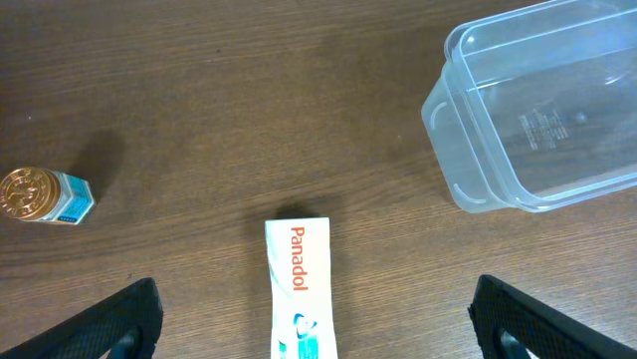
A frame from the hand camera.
how far left or right do the fingers have to go to be in line with the gold lid
Answer: 0.201 m left
Left or right of the claw is the white Panadol box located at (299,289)?
Answer: left
What's the depth to the white Panadol box?
Answer: approximately 0.236 m
What is the projected distance from the fingertips to the gold lid along the approach direction?
Answer: approximately 0.131 m
